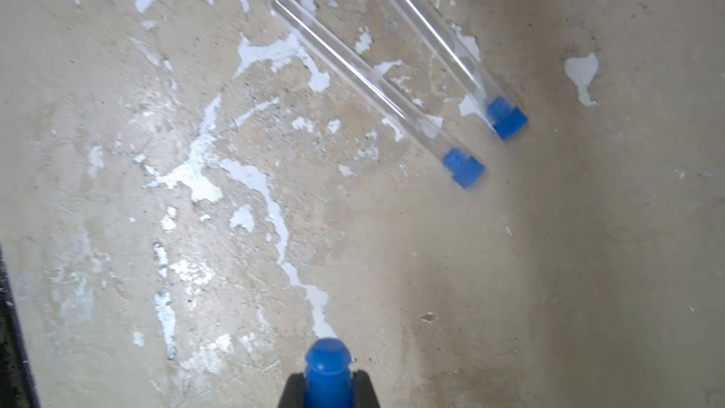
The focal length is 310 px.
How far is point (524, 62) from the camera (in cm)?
19.2
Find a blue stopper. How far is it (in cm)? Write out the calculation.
Position in the image: (329, 375)
Edge pixels: (305, 388), (351, 388)
Size in pixels = 351 - 305 = 46 px
True size: about 1.3 cm
Distance from the camera = focal length * true size / size in pixels = 310 * 1.3 / 46 = 8.8 cm
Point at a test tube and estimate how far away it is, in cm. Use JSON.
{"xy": [396, 108], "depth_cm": 19.1}
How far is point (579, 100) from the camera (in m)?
0.192
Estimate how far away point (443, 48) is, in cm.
19.1
